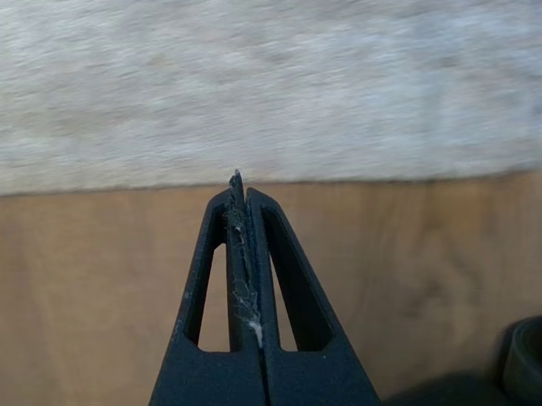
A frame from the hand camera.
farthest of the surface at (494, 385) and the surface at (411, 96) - the surface at (494, 385)
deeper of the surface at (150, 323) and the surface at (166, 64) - the surface at (150, 323)
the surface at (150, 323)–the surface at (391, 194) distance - 27.8 centimetres
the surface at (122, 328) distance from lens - 49.8 centimetres
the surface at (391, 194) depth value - 46.9 centimetres
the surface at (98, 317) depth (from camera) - 49.1 centimetres
